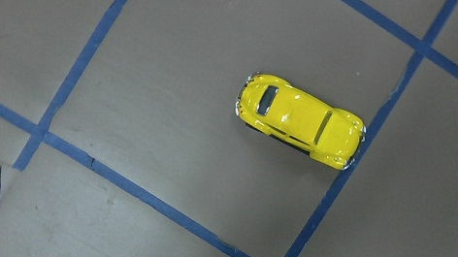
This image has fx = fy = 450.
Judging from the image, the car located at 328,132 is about 4.3 in long.
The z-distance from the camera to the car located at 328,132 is 14.5 in.
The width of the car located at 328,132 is 1.7 in.
